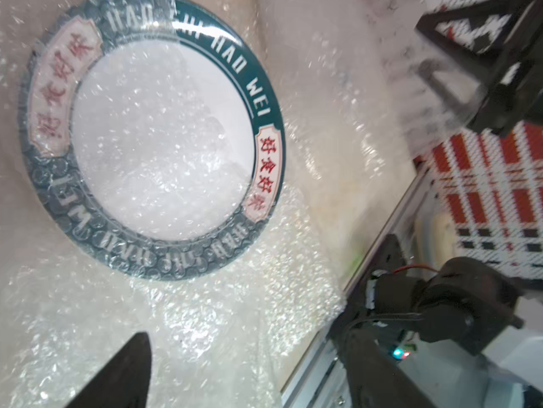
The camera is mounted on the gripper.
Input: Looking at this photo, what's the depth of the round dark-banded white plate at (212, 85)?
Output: Depth: 27 cm.
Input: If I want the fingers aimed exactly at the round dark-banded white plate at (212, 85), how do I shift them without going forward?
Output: That's 3 cm left and 5 cm up.
